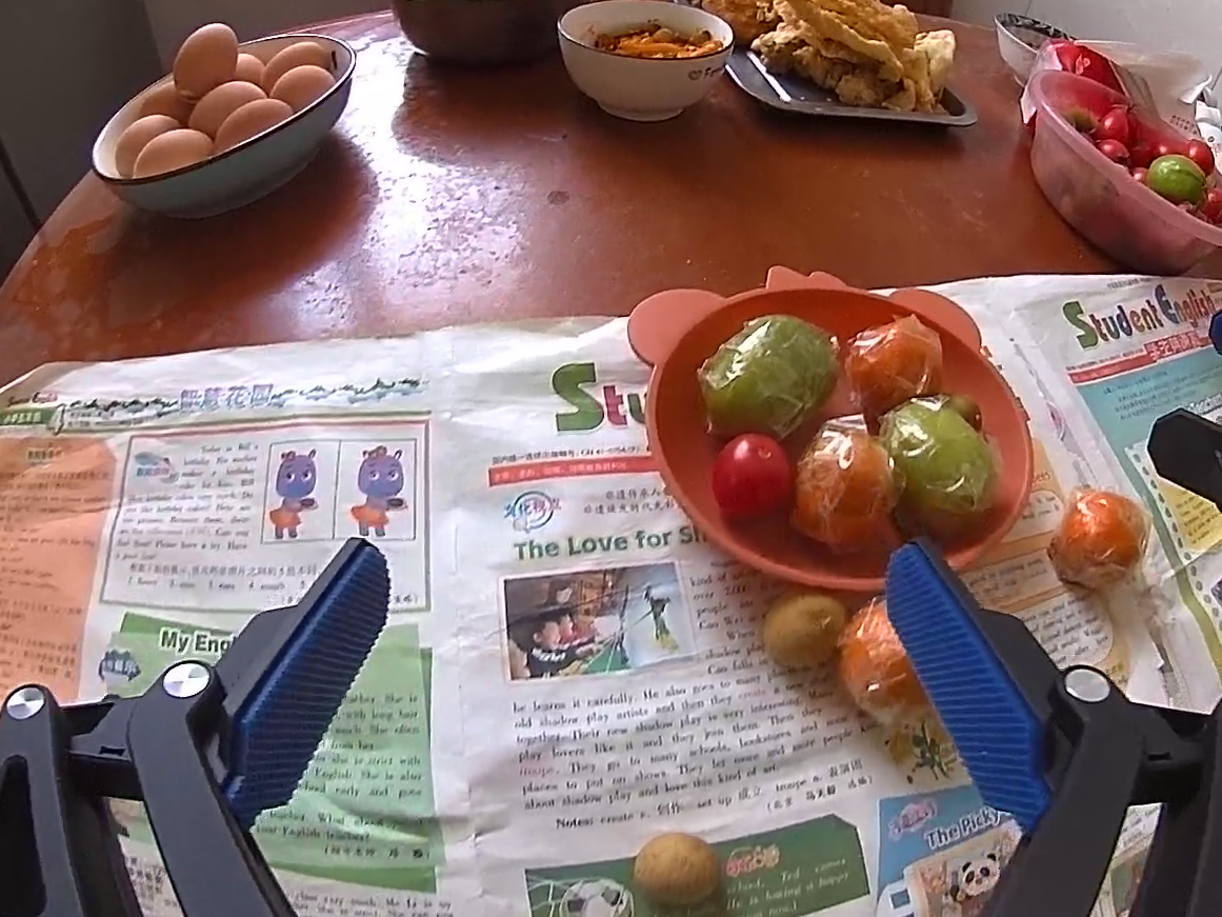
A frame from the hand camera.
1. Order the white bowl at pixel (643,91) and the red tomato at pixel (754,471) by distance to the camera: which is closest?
red tomato
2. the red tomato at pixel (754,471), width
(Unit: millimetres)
27
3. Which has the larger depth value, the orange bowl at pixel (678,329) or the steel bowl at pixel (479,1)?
steel bowl
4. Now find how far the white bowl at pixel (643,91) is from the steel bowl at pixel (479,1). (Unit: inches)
5.4
